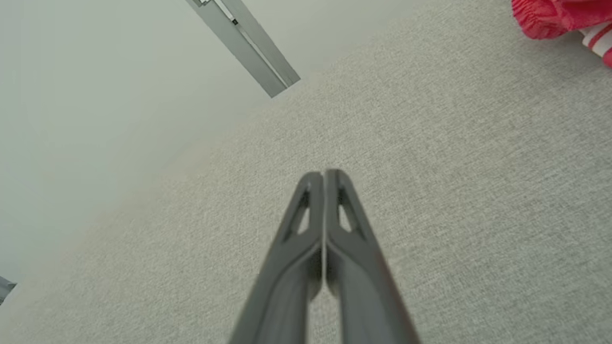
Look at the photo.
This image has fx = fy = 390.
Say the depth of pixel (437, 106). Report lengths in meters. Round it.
0.27 m from the camera.
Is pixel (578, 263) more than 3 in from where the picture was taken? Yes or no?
Yes.
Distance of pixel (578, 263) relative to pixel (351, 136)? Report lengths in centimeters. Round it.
The distance is about 18 cm.
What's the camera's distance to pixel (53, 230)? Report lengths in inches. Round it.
It's about 41 in away.
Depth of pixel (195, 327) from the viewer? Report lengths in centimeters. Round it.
Its depth is about 27 cm.
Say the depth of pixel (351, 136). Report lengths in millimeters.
Close to 307 mm.
